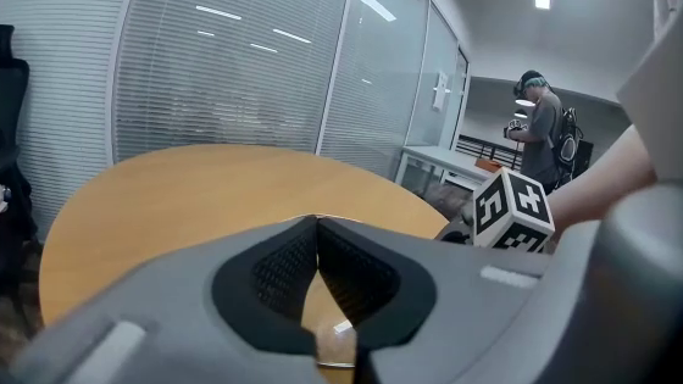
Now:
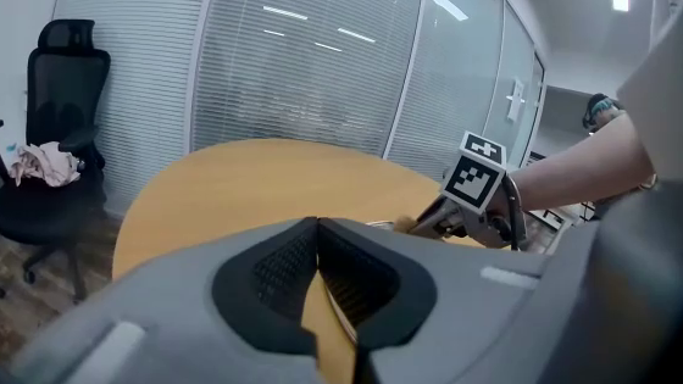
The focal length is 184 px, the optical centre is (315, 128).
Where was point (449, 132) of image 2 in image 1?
[378, 123]
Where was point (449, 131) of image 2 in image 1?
[378, 122]
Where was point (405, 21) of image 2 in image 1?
[333, 21]
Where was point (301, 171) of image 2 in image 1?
[230, 174]
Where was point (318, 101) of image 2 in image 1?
[248, 103]
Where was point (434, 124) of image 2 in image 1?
[366, 118]
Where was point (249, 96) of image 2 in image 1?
[176, 102]
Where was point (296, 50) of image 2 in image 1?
[223, 51]
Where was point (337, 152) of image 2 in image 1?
[270, 153]
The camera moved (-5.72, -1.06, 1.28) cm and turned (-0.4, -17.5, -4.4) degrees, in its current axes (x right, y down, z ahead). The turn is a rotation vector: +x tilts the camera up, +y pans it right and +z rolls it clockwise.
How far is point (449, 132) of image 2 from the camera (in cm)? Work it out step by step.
In image 1: (378, 123)
Lens distortion: too large to triangulate
Estimated depth ≈ 119.4 cm
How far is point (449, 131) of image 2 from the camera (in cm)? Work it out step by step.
In image 1: (378, 122)
Lens distortion: too large to triangulate
Estimated depth ≈ 119.0 cm
